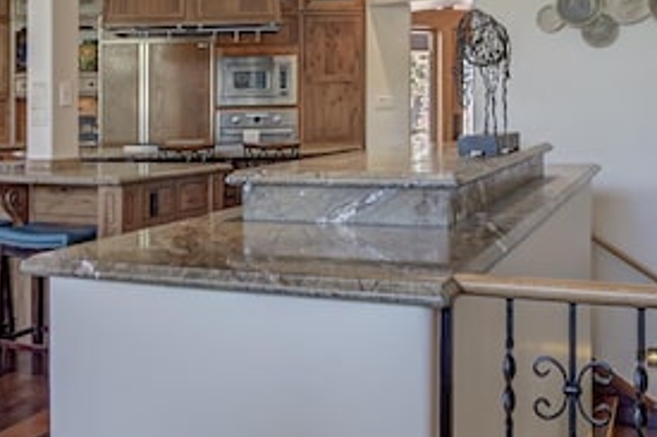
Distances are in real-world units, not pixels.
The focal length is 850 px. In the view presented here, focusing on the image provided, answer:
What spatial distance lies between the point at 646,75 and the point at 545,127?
24.1 inches

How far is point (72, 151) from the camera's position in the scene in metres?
4.60

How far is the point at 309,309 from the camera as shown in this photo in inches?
64.0

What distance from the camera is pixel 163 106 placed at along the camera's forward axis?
26.0 ft

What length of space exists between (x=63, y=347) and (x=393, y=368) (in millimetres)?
748

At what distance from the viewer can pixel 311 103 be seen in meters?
7.95

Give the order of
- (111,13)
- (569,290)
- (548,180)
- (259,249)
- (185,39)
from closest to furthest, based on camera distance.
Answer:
(569,290), (259,249), (548,180), (111,13), (185,39)

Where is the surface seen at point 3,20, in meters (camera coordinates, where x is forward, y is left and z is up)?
(8.60, 3.40, 2.07)

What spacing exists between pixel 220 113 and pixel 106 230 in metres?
4.15

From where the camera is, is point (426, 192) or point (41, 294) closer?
point (426, 192)

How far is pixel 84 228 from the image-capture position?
413 cm

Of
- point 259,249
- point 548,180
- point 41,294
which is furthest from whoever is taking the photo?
point 41,294

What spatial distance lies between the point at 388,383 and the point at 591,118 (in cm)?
364

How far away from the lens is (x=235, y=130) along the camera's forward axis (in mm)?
7964

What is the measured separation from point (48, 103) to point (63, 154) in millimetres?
305

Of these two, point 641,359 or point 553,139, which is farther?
point 553,139

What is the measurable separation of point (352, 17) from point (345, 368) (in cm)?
661

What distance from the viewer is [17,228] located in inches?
160

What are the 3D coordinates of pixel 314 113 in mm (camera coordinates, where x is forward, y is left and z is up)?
(7964, 139, 1004)

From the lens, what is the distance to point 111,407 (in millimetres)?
1818

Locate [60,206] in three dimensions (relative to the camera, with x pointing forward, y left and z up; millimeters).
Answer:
(4255, 1354, 65)

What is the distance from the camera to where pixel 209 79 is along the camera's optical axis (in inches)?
313

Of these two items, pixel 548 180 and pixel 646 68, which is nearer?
pixel 548 180
